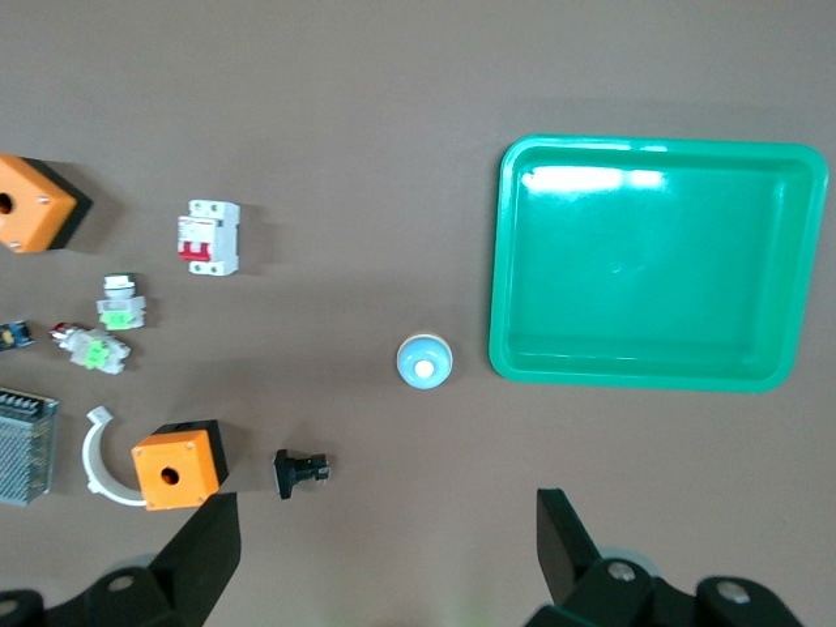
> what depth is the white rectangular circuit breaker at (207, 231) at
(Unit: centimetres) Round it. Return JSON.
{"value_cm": 51}
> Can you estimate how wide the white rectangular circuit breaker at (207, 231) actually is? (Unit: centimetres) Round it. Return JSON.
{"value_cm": 6}
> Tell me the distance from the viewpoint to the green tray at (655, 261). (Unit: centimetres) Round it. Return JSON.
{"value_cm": 56}
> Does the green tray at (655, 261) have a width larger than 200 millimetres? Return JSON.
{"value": true}
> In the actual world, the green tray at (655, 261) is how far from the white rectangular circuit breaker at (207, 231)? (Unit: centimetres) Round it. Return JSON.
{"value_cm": 48}
